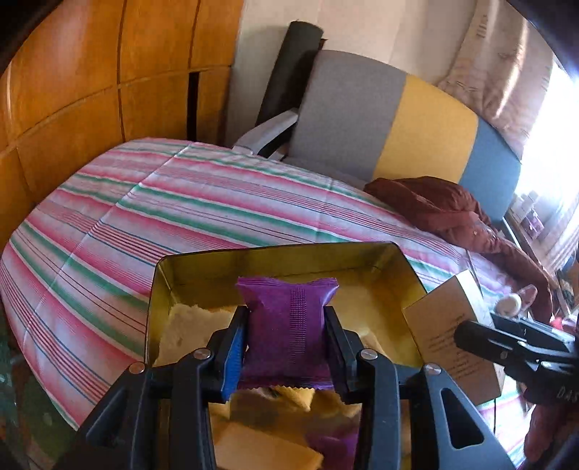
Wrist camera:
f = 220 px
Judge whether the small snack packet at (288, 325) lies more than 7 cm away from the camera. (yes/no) Yes.
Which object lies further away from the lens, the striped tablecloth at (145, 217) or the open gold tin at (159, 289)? The striped tablecloth.
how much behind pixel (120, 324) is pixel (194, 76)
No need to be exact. 51 cm.
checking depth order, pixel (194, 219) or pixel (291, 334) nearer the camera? Pixel (291, 334).
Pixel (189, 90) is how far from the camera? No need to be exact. 73 cm.
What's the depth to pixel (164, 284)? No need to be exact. 20 cm.
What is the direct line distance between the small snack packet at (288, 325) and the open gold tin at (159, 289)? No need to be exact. 14 cm.
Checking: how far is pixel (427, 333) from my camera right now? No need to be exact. 13 cm.
